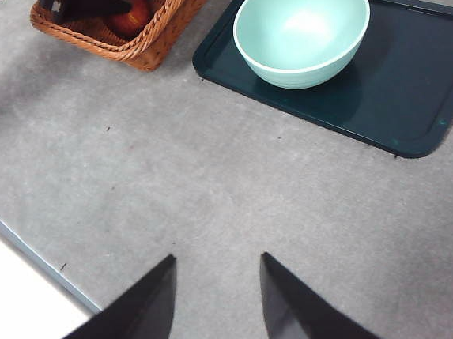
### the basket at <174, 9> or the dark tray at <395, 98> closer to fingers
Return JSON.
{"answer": "dark tray"}

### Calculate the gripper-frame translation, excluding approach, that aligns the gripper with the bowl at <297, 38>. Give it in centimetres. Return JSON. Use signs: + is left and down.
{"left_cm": -8.6, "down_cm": -7.5}

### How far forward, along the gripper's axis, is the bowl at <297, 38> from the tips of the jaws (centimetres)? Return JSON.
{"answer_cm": 30.3}

